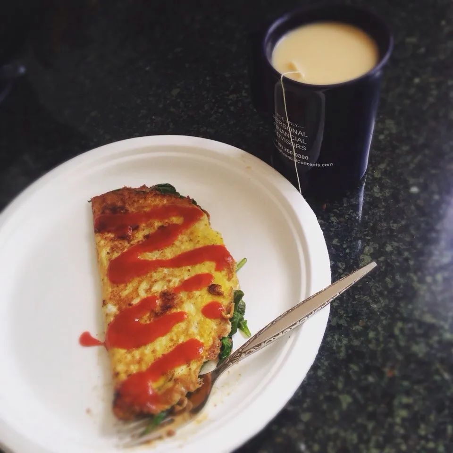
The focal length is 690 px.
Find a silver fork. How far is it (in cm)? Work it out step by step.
Pixel: (236, 356)
Edge pixels: (125, 447), (374, 264)
Size in the image = sqrt((374 - 125)**2 + (447 - 264)**2) = 309 px
Actual size ~ 18.4 cm
Distance from the camera = focal length * actual size / size in the image = 690 * 18.4 / 309 = 41.1 cm
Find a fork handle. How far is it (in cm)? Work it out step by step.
Pixel: (294, 317)
Edge pixels: (218, 369), (375, 263)
Size in the image = sqrt((375 - 218)**2 + (369 - 263)**2) = 189 px
Actual size ~ 11.4 cm
Distance from the camera = focal length * actual size / size in the image = 690 * 11.4 / 189 = 41.6 cm
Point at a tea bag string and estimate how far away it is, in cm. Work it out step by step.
Pixel: (288, 122)
Edge pixels: (286, 72), (300, 194)
Size in the image = sqrt((300 - 286)**2 + (194 - 72)**2) = 123 px
Actual size ~ 7.9 cm
Distance from the camera = focal length * actual size / size in the image = 690 * 7.9 / 123 = 44.3 cm
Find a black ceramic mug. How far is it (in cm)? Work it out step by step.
Pixel: (318, 106)
Edge pixels: (314, 7), (322, 194)
Size in the image = sqrt((322 - 314)**2 + (194 - 7)**2) = 187 px
Actual size ~ 11.8 cm
Distance from the camera = focal length * actual size / size in the image = 690 * 11.8 / 187 = 43.5 cm
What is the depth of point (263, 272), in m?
0.453
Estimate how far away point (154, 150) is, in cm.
51.3
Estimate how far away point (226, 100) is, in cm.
57.1
